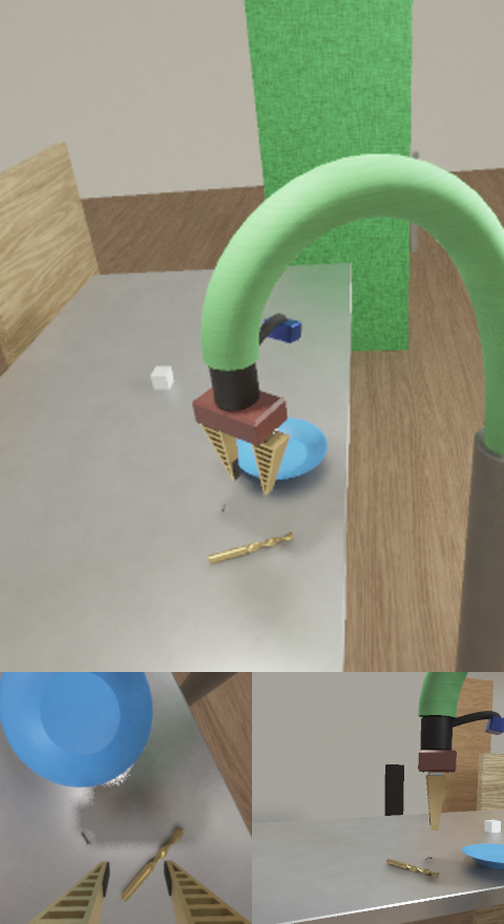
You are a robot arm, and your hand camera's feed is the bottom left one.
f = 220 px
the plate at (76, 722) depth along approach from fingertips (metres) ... 0.069
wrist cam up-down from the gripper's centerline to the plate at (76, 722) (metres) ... 0.120 up
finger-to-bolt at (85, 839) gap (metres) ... 0.091
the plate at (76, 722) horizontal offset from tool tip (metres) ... 0.060 left
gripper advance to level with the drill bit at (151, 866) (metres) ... 0.067
